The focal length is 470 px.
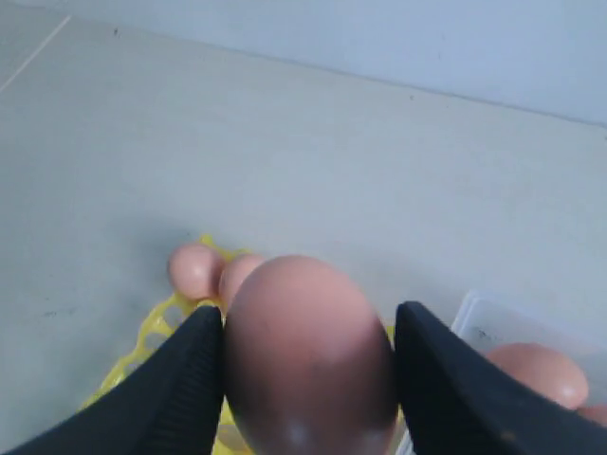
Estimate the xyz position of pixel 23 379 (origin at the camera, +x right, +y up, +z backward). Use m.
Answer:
(-0.253, -0.154, -0.428)

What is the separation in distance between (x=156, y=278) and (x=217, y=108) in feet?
0.675

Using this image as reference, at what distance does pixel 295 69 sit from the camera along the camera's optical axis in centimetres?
52.6

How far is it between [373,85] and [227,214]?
0.651ft

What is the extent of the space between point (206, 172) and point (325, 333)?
0.409 meters

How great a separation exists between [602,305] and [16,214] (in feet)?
1.903

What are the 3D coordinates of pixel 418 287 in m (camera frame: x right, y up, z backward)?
(0.091, -0.061, -0.363)

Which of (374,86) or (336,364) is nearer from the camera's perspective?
(336,364)

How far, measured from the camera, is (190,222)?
0.463 metres

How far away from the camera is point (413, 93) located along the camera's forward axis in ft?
1.509

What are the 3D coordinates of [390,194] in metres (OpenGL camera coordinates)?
(0.078, 0.013, -0.412)

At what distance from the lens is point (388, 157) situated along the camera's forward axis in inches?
17.01

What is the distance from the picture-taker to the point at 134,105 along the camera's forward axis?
57.9 centimetres

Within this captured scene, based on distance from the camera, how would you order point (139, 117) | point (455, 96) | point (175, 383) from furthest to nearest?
point (139, 117)
point (455, 96)
point (175, 383)

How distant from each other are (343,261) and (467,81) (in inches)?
7.77

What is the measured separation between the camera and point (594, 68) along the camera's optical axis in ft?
1.147

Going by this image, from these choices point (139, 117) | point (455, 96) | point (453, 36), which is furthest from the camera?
point (139, 117)

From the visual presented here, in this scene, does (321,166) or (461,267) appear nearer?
(461,267)

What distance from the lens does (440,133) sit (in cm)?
42.8

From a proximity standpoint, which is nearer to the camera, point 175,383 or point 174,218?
point 175,383

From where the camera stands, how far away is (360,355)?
3.94 inches

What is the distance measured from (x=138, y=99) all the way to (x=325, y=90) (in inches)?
9.59

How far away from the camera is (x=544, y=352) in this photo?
27.7 cm
